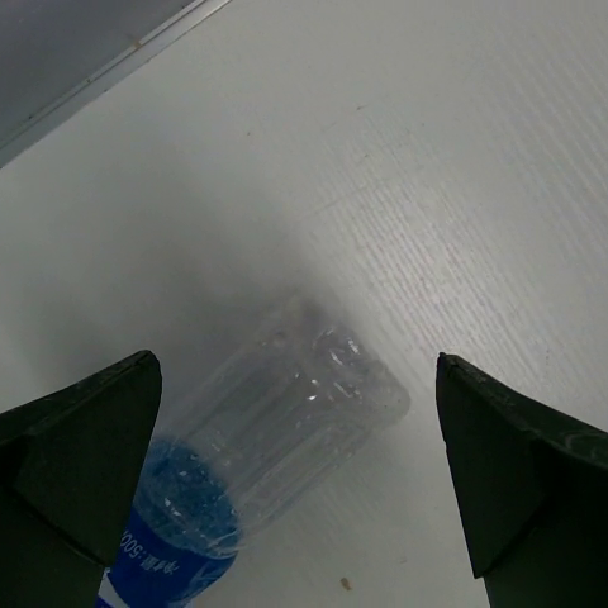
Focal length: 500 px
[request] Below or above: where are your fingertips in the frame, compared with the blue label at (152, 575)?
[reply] above
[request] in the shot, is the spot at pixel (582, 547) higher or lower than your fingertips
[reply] lower
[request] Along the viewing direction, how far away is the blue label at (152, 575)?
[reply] 0.176 m
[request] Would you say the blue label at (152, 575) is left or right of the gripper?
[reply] left
